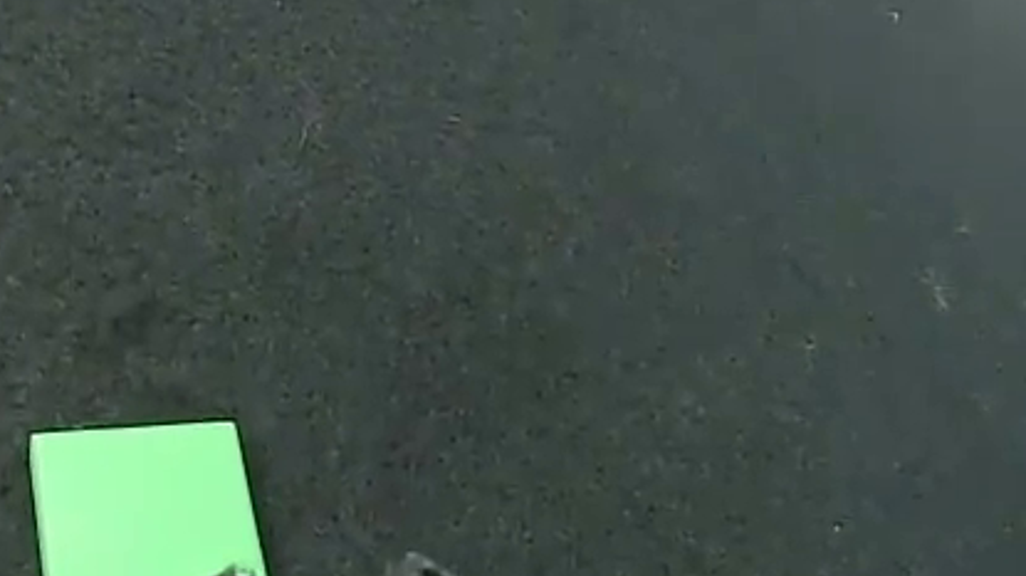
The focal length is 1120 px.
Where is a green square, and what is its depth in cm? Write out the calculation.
Position in the image: (144, 508)
Edge pixels: (38, 538), (254, 515)
Span in the image = √((254 - 38)² + (538 - 515)²) = 217 px
Actual span ≈ 3.5 cm
Distance from the camera = focal length × actual span / span in the image = 1120 × 3.5 / 217 = 18.1 cm
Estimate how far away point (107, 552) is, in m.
0.179
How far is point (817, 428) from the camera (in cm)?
24.5
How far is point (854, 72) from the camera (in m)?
0.318
